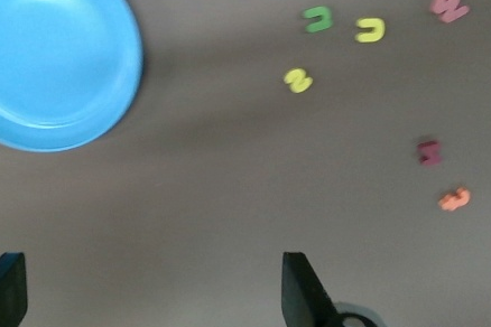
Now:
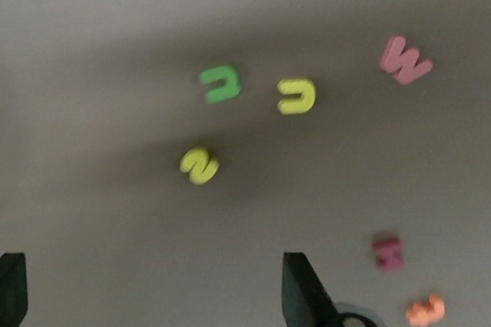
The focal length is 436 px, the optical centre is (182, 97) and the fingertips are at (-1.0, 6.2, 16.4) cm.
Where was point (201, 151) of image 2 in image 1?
[300, 69]
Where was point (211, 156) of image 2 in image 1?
[307, 72]
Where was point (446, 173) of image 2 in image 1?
[475, 91]
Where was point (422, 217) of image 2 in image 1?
[455, 126]
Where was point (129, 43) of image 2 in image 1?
out of view
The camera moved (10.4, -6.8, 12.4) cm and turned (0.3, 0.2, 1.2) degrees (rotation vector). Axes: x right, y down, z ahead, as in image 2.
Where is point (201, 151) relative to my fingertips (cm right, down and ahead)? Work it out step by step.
Match in image 1: (300, 69)
Lens distortion: small
Without the rotation = (300, 69) rotated by (-0.3, -0.2, -1.2) degrees = (298, 69)
Shift in x = 298 − 201 = 97 px
Pixels from centre = 298 − 182 = 116 px
Depth = (focal length × move right − pixels from centre × move ahead) / shift = (436 × 10.4 − 116 × 12.4) / 97 = (4534.4 − 1438.4) / 97 = 3096 / 97 = 31.9 cm
Right of the camera = (x − centre x) × depth / focal length = (201 − 182) × 31.9 / 436 = 1.4 cm
Down from the camera = (y − centre y) × depth / focal length = (151 − 97) × 31.9 / 436 = 4.0 cm
From the fingertips = (right, down, depth) − fingertips = (1.4, 4.0, 31.9) − (-1.0, 6.2, 16.4) = (2.4, -2.2, 15.5) cm
Between the fingers? no
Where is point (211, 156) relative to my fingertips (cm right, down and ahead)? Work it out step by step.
Match in image 1: (307, 72)
Lens distortion: small
Without the rotation = (307, 72) rotated by (-0.3, -0.2, -1.2) degrees = (305, 72)
Shift in x = 305 − 211 = 94 px
Pixels from centre = 305 − 182 = 123 px
Depth = (focal length × move right − pixels from centre × move ahead) / shift = (436 × 10.4 − 123 × 12.4) / 94 = (4534.4 − 1525.2) / 94 = 3009.2 / 94 = 32.0 cm
Right of the camera = (x − centre x) × depth / focal length = (211 − 182) × 32.0 / 436 = 2.1 cm
Down from the camera = (y − centre y) × depth / focal length = (156 − 97) × 32.0 / 436 = 4.3 cm
From the fingertips = (right, down, depth) − fingertips = (2.1, 4.3, 32.0) − (-1.0, 6.2, 16.4) = (3.1, -1.9, 15.6) cm
Between the fingers? no
